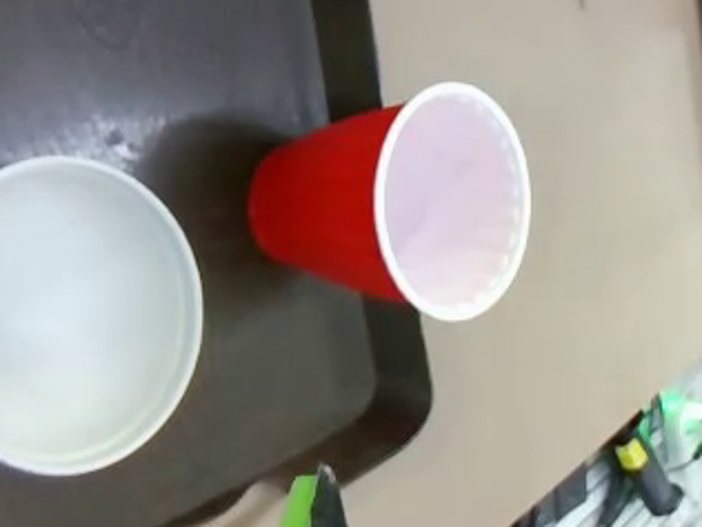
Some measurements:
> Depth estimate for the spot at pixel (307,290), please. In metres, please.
0.416 m
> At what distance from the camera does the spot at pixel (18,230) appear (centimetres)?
30.0 cm
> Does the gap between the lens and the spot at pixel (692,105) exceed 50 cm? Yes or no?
yes
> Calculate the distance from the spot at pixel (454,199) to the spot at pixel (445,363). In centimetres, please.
14.7 cm
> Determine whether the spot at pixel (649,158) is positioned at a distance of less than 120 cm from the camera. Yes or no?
yes
